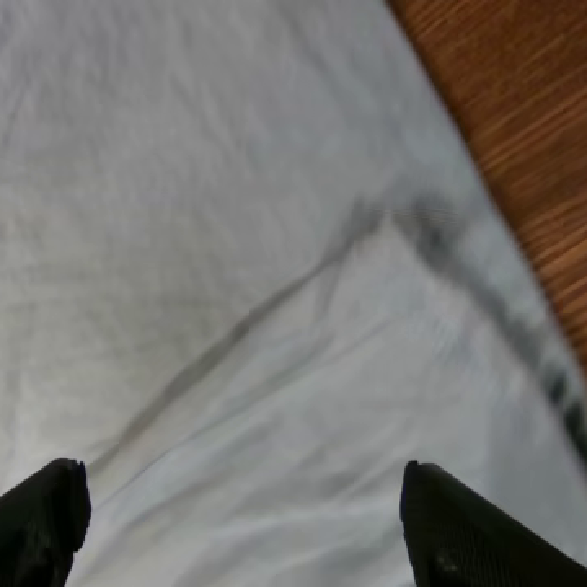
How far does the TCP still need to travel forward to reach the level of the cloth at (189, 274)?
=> 122 millimeters more.
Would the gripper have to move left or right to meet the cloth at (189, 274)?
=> For the cloth at (189, 274), it's left.
